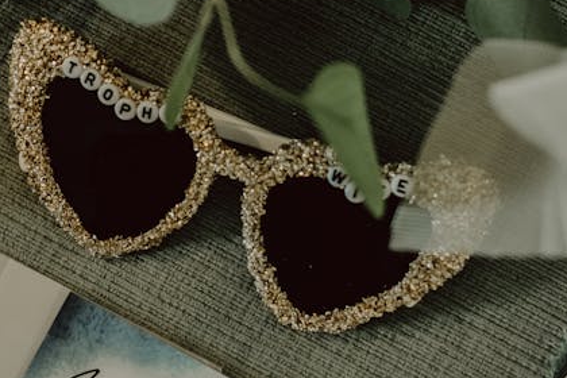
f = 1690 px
Input: Would a 0.1 meters slot accommodate the dark sunglasses lens at (114, 162) widthwise?
a. No b. Yes
Output: b
Input: what is distance of the gold glitter sunglasses frame to the camera
a. 0.929 meters b. 0.280 meters c. 0.510 meters
Output: c
